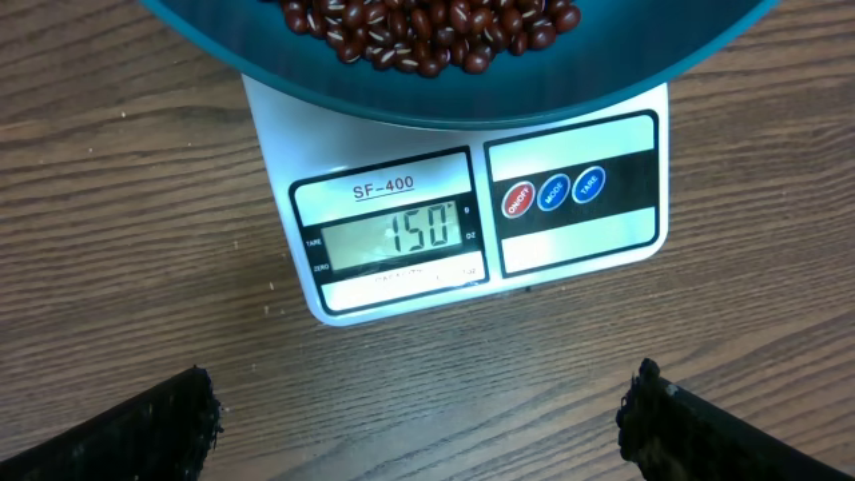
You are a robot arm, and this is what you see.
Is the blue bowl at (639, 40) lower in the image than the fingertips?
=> No.
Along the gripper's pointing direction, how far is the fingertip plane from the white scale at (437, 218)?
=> Approx. 8.7 centimetres.
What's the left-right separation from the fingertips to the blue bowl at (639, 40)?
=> Right by 5.1 centimetres.
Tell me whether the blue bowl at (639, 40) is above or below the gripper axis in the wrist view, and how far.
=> Up by 7.0 centimetres.
